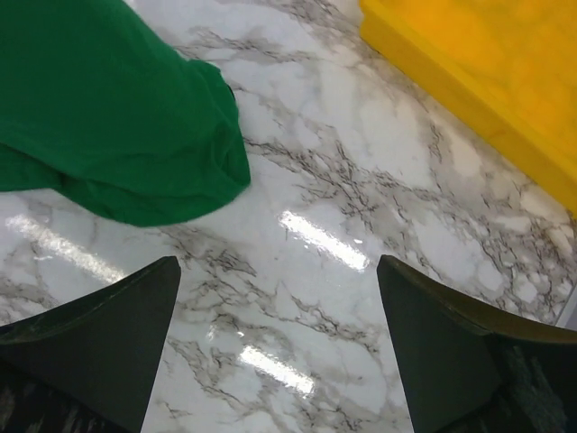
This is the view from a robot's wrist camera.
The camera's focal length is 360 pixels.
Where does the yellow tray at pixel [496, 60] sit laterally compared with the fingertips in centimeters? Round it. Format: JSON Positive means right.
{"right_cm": 23}
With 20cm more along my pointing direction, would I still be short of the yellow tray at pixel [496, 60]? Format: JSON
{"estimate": true}
